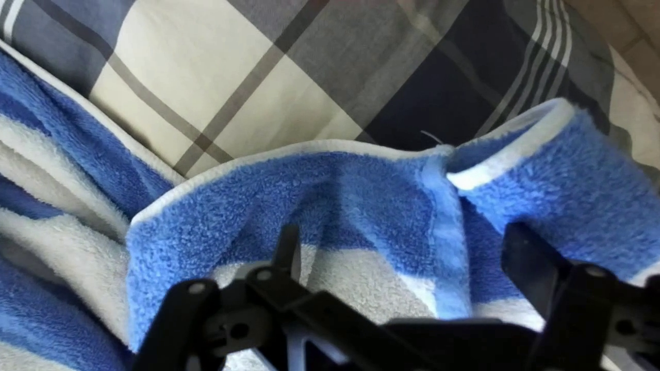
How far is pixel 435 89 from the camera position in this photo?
25.8 cm

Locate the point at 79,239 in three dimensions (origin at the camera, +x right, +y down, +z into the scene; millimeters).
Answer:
(-164, 34, 245)

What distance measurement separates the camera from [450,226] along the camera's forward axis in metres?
0.187

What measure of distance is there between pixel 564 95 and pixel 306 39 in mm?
206

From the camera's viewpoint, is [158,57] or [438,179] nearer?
[438,179]

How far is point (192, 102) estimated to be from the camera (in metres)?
0.246

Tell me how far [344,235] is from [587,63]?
26.9 cm

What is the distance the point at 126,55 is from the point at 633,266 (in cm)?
29.1

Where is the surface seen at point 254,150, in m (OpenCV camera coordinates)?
(-0.052, -0.025, 0.257)

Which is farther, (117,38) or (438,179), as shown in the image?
(117,38)

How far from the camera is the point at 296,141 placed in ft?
0.852

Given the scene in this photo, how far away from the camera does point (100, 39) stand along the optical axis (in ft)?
0.786

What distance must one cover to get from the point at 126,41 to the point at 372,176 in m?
0.175

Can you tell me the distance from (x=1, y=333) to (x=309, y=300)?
0.246 metres

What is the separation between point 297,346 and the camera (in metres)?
0.096

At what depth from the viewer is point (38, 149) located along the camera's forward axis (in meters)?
0.250

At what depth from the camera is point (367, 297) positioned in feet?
0.680

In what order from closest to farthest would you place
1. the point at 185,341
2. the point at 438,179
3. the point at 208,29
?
the point at 185,341 < the point at 438,179 < the point at 208,29

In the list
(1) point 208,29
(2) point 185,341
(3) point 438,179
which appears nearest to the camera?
(2) point 185,341

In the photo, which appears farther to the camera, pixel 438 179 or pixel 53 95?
pixel 53 95

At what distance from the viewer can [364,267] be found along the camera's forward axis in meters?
0.214

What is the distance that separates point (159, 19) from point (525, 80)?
0.835ft

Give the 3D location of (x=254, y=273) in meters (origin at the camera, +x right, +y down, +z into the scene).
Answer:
(-0.023, 0.026, 0.115)
